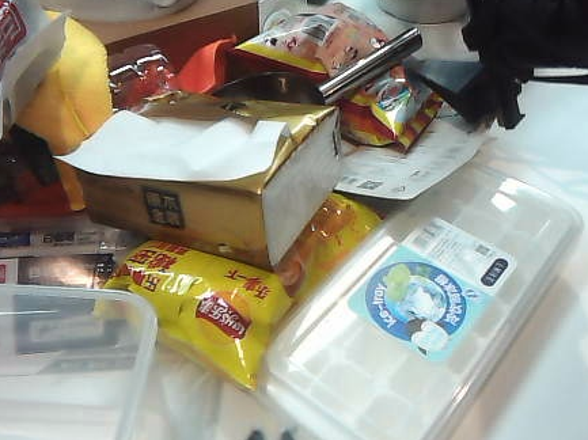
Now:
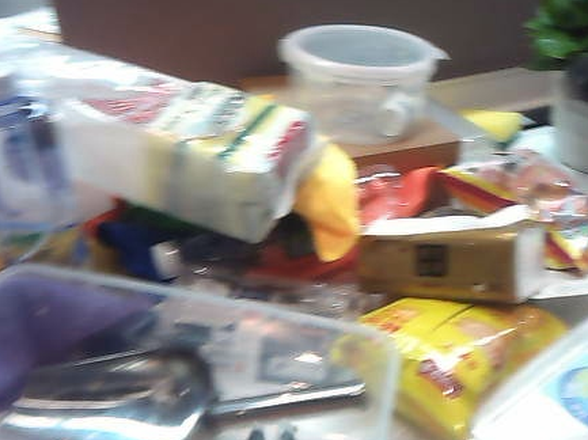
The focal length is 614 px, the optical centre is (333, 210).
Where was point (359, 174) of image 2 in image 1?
[116, 64]
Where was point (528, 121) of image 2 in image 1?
out of view
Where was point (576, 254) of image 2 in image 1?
[395, 127]
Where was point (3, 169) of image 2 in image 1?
out of view
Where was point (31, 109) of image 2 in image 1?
out of view
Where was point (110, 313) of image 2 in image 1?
out of view
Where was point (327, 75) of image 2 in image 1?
out of view
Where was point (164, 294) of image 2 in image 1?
out of view
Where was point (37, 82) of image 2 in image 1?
out of view
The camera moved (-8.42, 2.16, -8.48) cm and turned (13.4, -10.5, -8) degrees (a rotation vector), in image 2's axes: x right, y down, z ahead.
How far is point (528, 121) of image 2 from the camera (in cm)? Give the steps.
Match in image 1: out of view, so can't triangulate
Estimated depth ≈ 92.2 cm
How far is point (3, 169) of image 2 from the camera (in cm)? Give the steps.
Match in image 1: out of view, so can't triangulate
Estimated depth ≈ 43.2 cm
